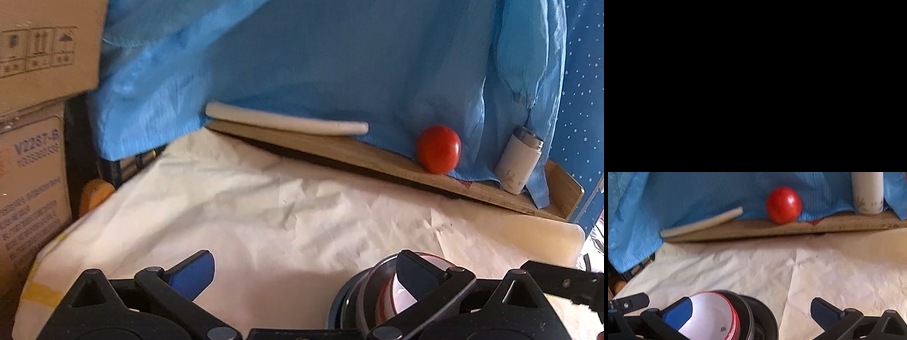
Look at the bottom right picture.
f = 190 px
Tell me the distance between the camera and the paper-covered table @ (837,280). Report lengths in metres. The camera is 0.291m from the paper-covered table @ (837,280).
Quick check: how far is the wooden ledge @ (849,225) from the red ball @ (783,205)? Report lengths in metres. About 0.130m.
Am I right that the red ball @ (783,205) is wider than 0.13m? Nope
